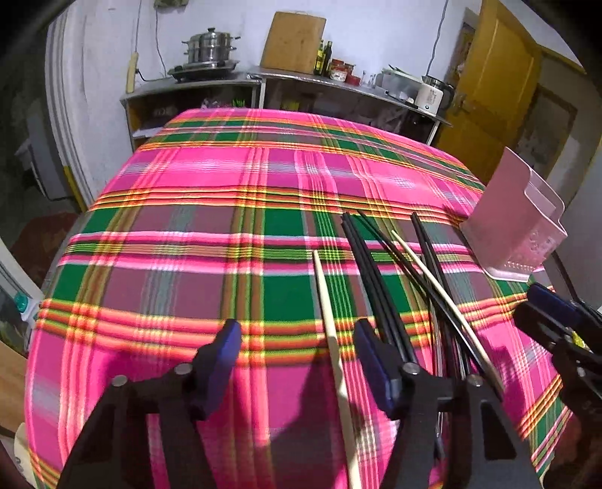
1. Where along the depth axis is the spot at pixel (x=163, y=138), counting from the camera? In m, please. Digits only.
0.291
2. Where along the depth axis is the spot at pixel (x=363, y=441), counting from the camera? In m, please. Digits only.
0.106
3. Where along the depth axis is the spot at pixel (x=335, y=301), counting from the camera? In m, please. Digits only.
0.166
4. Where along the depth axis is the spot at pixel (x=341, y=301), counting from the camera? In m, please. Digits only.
0.167
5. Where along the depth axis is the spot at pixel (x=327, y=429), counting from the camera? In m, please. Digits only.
0.111
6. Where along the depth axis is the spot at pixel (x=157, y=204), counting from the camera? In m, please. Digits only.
0.195
